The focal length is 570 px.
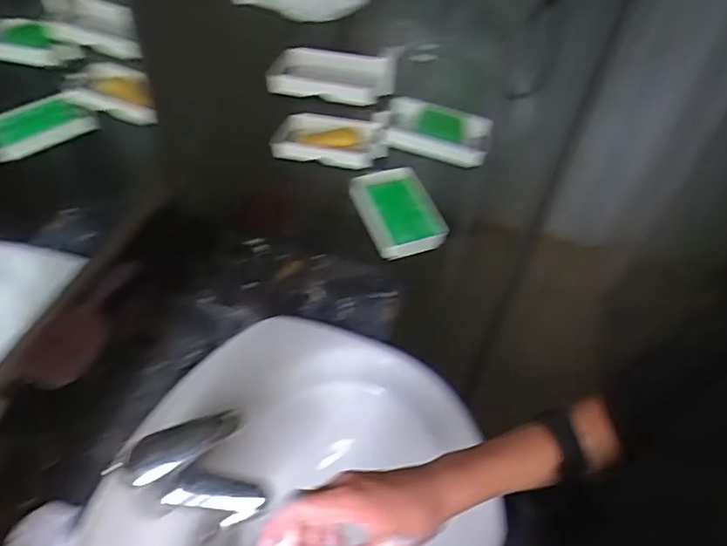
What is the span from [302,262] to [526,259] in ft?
1.610

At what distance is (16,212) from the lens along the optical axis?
5.459ft

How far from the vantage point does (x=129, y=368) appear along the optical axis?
0.753 metres

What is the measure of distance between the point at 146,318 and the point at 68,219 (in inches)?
9.89

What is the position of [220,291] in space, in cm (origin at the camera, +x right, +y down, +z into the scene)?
(-21.8, 2.8, 86.7)

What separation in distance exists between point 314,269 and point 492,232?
359 mm

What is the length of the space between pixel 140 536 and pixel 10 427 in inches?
8.20

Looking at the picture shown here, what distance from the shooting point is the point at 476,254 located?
1085mm

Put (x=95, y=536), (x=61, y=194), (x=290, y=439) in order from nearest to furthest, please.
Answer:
(x=95, y=536)
(x=290, y=439)
(x=61, y=194)

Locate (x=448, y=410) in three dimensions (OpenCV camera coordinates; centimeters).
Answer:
(11.4, 18.4, 76.6)

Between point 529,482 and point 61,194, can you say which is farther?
point 61,194

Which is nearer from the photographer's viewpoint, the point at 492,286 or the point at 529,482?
the point at 529,482

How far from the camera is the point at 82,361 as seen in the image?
0.739m

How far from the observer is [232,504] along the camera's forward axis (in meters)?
0.572

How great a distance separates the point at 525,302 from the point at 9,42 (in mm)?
983

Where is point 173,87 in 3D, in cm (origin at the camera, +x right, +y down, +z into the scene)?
(-23.2, -22.6, 69.7)

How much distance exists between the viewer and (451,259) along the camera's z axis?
1.064m

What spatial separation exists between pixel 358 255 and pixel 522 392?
1.816 feet

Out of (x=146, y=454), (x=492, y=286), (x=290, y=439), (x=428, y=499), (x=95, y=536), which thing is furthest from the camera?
(x=492, y=286)

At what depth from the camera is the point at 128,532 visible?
2.043ft

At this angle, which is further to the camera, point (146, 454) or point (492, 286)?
point (492, 286)

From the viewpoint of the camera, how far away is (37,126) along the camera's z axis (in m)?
0.826

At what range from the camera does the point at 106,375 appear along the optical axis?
0.741 metres
